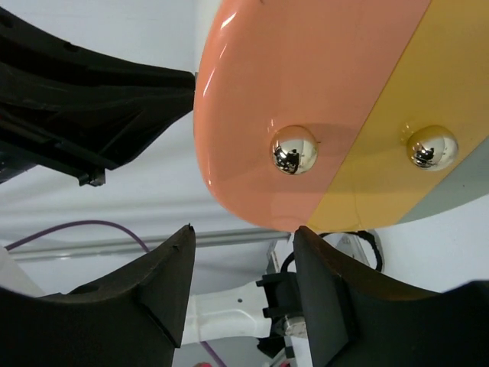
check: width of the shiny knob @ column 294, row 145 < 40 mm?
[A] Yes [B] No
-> A
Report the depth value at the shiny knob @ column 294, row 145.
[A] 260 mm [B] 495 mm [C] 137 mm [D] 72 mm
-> C
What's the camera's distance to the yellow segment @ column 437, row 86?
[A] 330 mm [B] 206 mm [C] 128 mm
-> C
